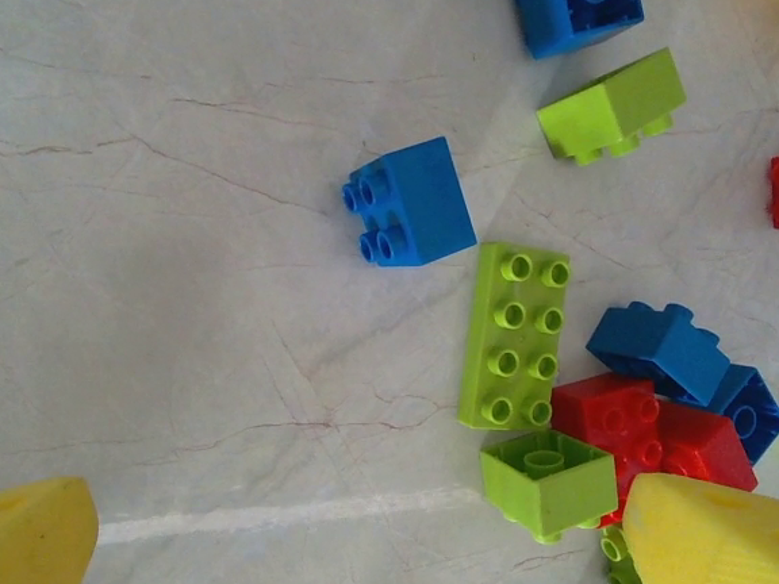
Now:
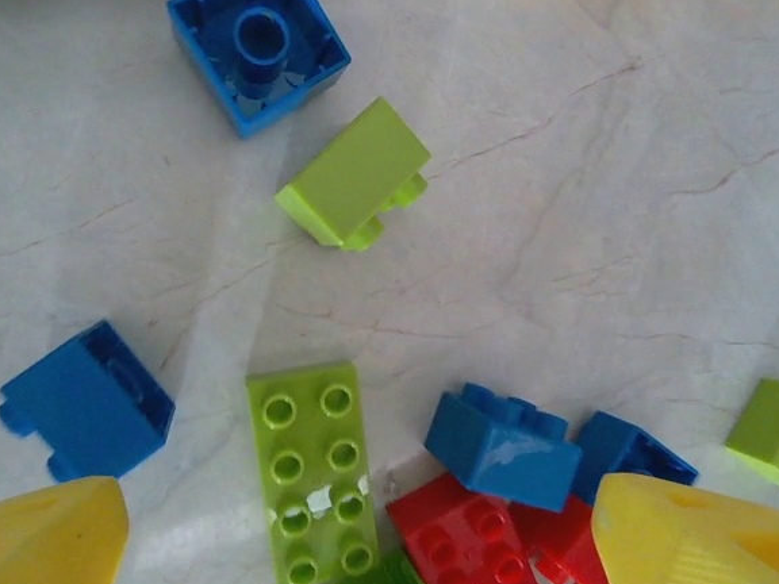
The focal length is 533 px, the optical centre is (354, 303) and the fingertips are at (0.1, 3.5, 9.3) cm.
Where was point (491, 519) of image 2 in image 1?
[649, 404]
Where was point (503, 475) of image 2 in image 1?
[677, 357]
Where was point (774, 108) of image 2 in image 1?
out of view
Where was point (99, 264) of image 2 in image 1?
[407, 114]
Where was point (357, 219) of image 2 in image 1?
[633, 128]
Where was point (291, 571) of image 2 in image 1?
[493, 406]
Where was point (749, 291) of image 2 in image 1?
out of view
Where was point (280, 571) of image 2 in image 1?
[478, 407]
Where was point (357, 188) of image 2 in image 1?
[639, 105]
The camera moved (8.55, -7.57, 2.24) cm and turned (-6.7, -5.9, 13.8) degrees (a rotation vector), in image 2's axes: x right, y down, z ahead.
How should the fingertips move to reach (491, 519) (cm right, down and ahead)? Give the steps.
In image 1: (649, 404)
Lens distortion: small
Without the rotation = (649, 404) rotated by (6.7, 5.9, -13.8) degrees = (732, 262)
Shift in y = 262 - 519 = -257 px
Pixels from centre = 262 - 303 = -41 px
Depth = (focal length · move down - pixels from centre · move ahead) / shift = (533 · (-7.57) - (-41) · 2.24) / (-257) = (-4034.81 - (-91.84)) / (-257) = -3942.97 / (-257) = 15.3 cm
Right of the camera = (x - centre x) · depth / focal length = (491 - 354) · 15.3 / 533 = 3.9 cm
Down from the camera = (y - centre y) · depth / focal length = (519 - 303) · 15.3 / 533 = 6.2 cm
From the fingertips = (right, down, depth) - fingertips = (3.9, 6.2, 15.3) - (0.1, 3.5, 9.3) = (3.8, 2.7, 6.0) cm
Between the fingers? no
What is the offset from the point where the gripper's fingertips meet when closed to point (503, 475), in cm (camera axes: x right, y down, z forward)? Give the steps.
In image 1: (677, 357)
Lens distortion: small
Without the rotation = (677, 357) rotated by (6.7, 5.9, -13.8) degrees = (755, 205)
Shift in y = 205 - 475 = -270 px
Pixels from centre = 205 - 303 = -98 px
Depth = (focal length · move down - pixels from centre · move ahead) / shift = (533 · (-7.57) - (-98) · 2.24) / (-270) = (-4034.81 - (-219.52)) / (-270) = -3815.29 / (-270) = 14.1 cm
Right of the camera = (x - centre x) · depth / focal length = (503 - 354) · 14.1 / 533 = 3.9 cm
Down from the camera = (y - centre y) · depth / focal length = (475 - 303) · 14.1 / 533 = 4.6 cm
From the fingertips = (right, down, depth) - fingertips = (3.9, 4.6, 14.1) - (0.1, 3.5, 9.3) = (3.8, 1.1, 4.8) cm
Between the fingers? no
